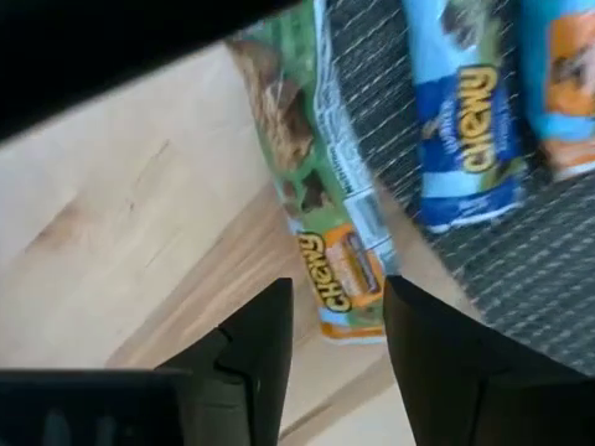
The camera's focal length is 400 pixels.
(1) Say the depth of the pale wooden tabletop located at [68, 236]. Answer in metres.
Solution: Looks like 0.171m.
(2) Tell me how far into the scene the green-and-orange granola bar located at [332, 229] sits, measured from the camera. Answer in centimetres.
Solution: The camera is 14.3cm from the green-and-orange granola bar located at [332, 229].
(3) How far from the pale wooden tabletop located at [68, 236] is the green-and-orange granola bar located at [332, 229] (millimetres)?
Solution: Around 113mm.
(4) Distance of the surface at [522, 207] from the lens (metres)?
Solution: Maybe 0.157m.
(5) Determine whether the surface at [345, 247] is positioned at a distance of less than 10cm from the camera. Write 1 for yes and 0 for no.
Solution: 0
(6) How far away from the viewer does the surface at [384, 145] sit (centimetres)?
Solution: Roughly 15.5cm from the viewpoint.
